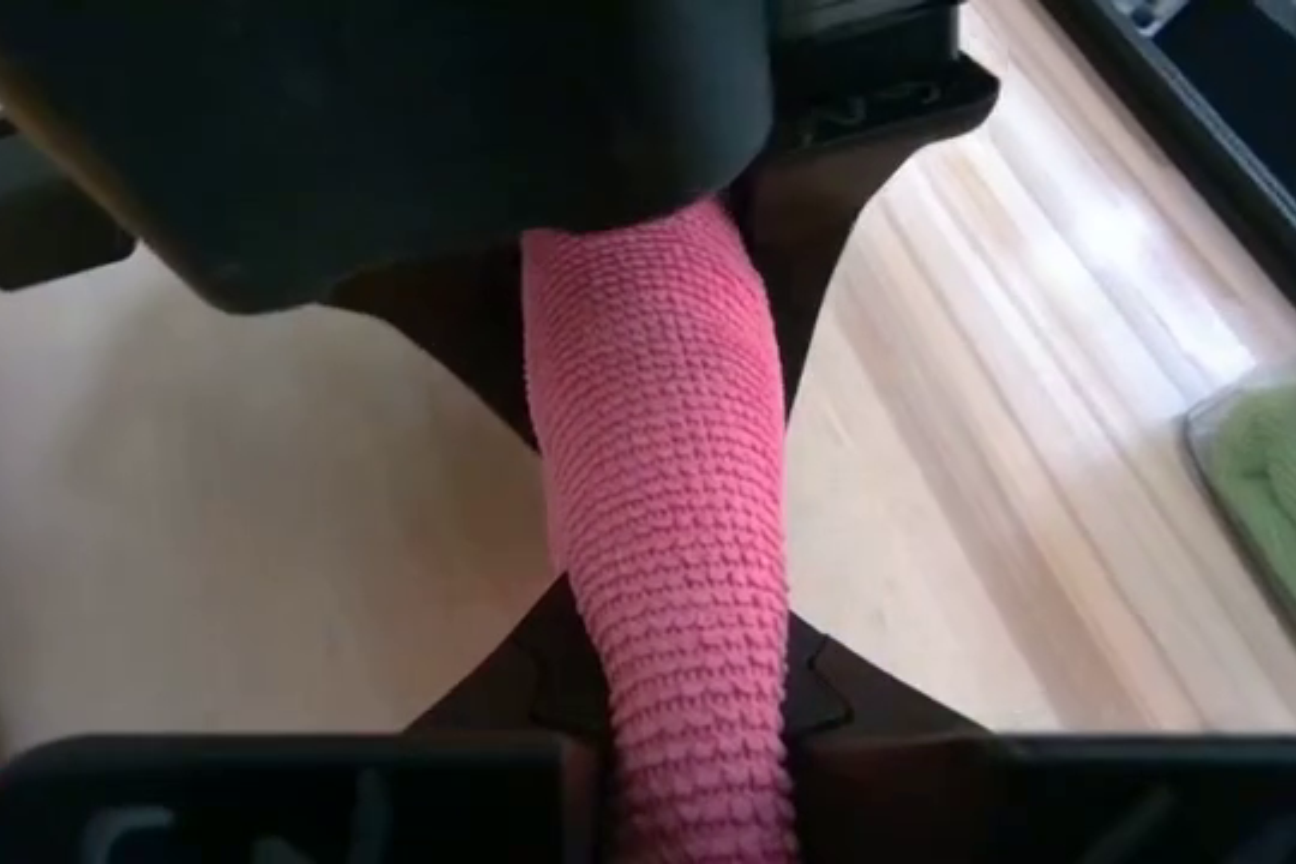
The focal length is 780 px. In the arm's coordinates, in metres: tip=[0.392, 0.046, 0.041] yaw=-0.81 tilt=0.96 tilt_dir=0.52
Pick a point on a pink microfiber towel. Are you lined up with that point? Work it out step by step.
Pink microfiber towel: at (656, 457)
Spot straight below the gripper: (653, 568)
Error right in the image ≈ -0.013 m
Error up in the image ≈ -0.002 m
Image right, in the arm's axes = (cos(yaw), sin(yaw)) = (cos(-0.81), sin(-0.81)) = (0.689, -0.724)
Image up, in the arm's axes = (-sin(yaw), cos(yaw)) = (0.724, 0.689)
Move = error right × image right + error up × image up = -0.013 × (0.689, -0.724) + (-0.002) × (0.724, 0.689) = (-0.010, 0.008) m
New position = tip + move = (0.392, 0.046) + (-0.010, 0.008) = (0.382, 0.054) m
Length of the move = √((-0.010)² + 0.008²) = 0.013 m
Lined up (within 0.02 m)? 0.013 < 0.02, so yes
